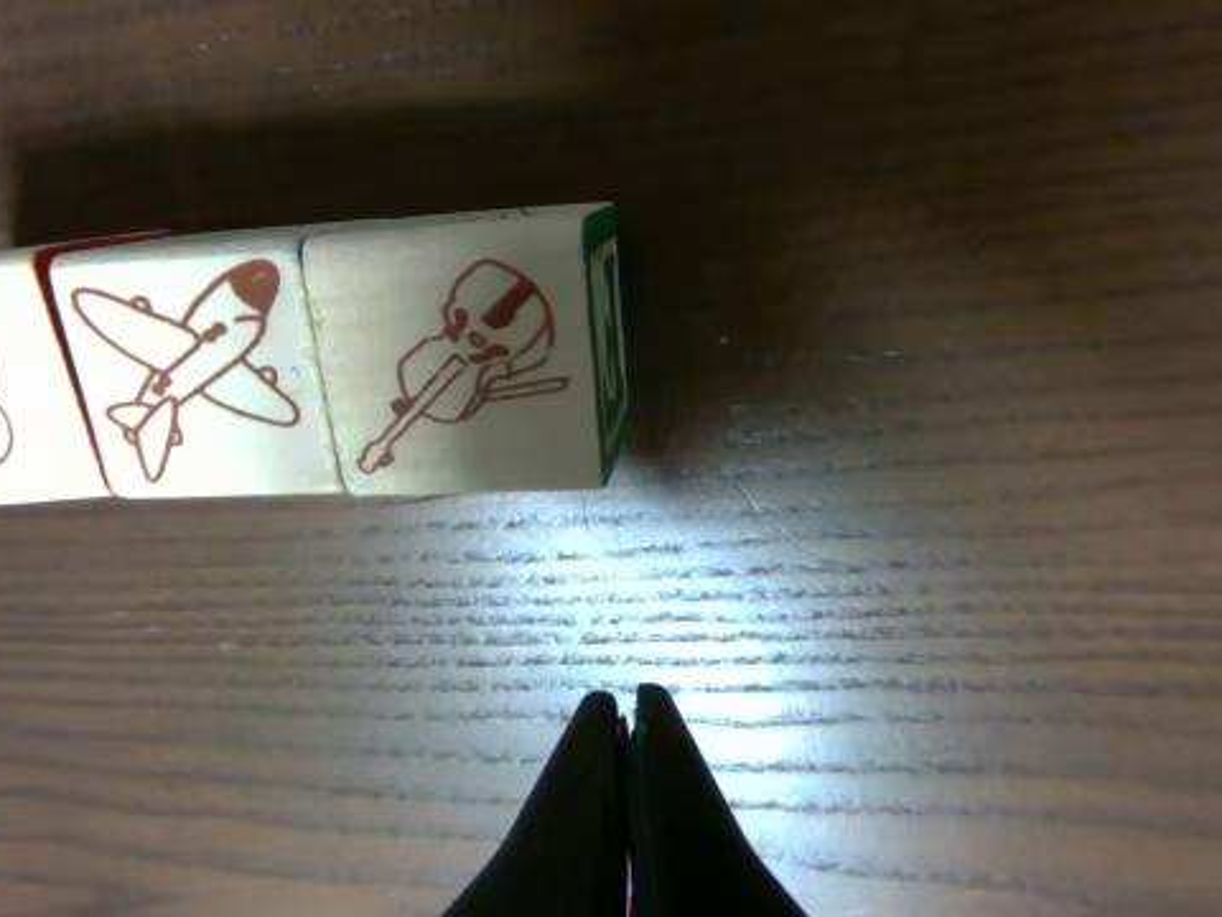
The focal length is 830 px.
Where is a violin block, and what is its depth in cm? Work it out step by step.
Pixel: (469, 329)
Edge pixels: (457, 216), (477, 491)
Apparent span = √((477 − 457)² + (491 − 216)²) = 276 px
Real span ≈ 2.9 cm
Distance from the camera = focal length × real span ÷ apparent span = 830 × 2.9 ÷ 276 = 8.7 cm
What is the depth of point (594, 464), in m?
0.090
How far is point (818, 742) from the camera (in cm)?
13.3
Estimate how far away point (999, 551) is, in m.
0.119
